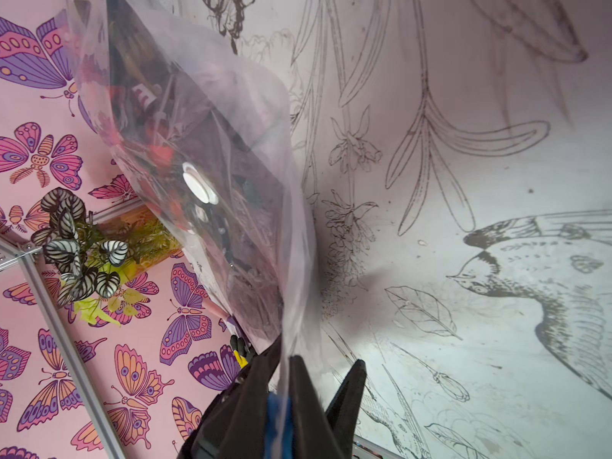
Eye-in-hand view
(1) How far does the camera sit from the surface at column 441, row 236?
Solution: The surface at column 441, row 236 sits about 151 mm away.
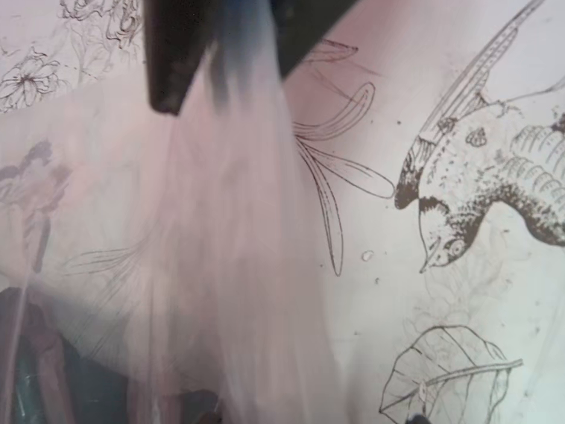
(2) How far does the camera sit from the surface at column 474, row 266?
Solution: The surface at column 474, row 266 sits about 144 mm away.
